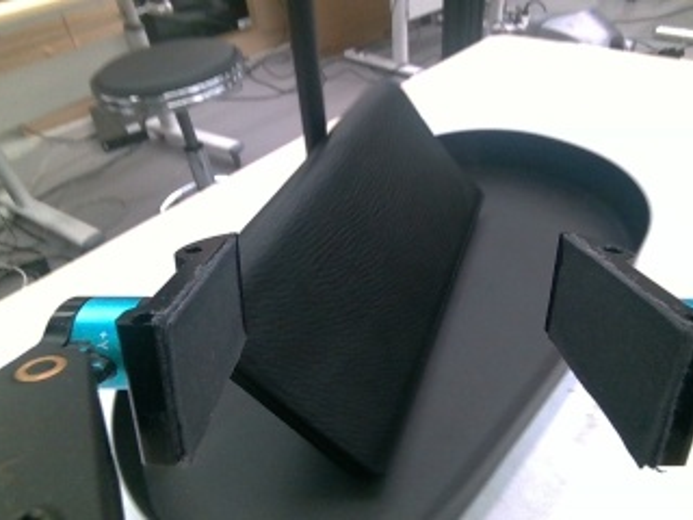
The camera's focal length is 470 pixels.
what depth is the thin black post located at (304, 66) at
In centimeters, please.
21.0 centimeters.
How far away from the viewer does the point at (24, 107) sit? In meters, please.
The camera is 1.419 meters from the point at (24, 107).
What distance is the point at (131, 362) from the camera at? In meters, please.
Around 0.072 meters.
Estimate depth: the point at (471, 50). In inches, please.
21.9 inches or so.
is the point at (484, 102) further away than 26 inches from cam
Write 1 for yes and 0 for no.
0
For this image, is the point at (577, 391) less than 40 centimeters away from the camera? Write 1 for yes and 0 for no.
1
